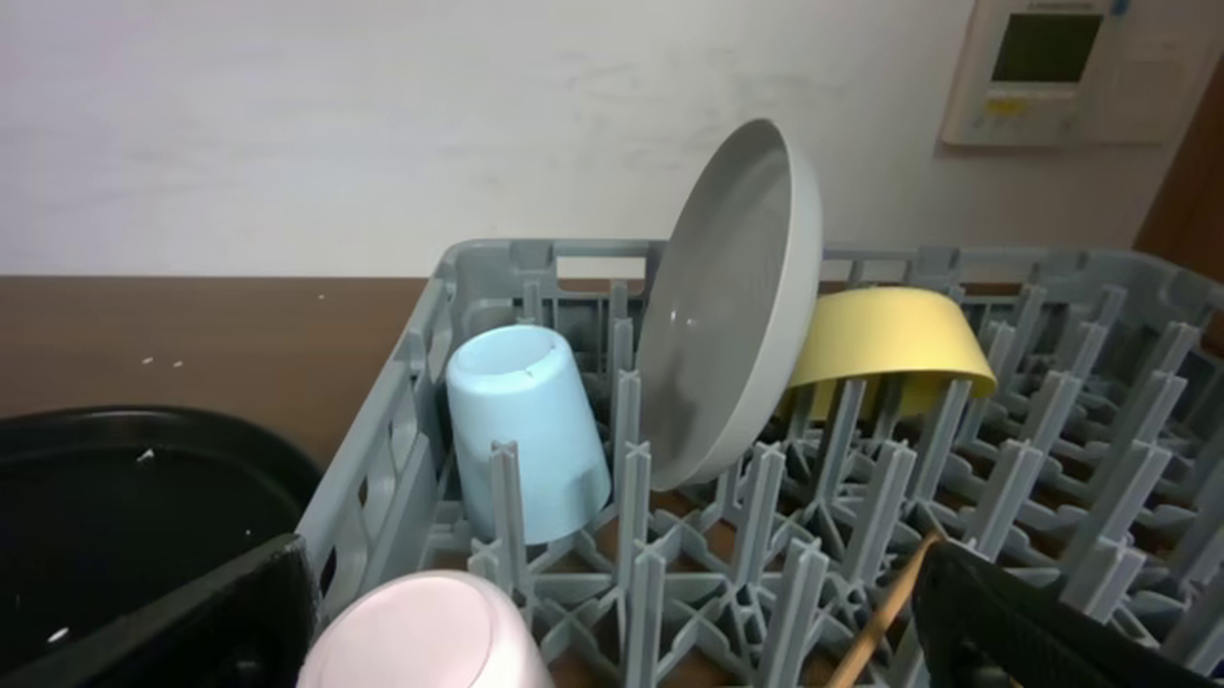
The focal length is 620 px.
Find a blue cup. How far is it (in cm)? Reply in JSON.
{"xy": [517, 392], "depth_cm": 26.3}
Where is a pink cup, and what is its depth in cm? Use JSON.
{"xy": [431, 633], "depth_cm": 15.8}
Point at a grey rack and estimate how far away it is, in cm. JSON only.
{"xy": [1060, 474], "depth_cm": 35.5}
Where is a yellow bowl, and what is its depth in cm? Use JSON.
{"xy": [886, 331], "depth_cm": 29.0}
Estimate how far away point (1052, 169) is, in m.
0.60
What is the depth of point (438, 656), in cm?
15.2
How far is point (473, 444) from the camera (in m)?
0.28
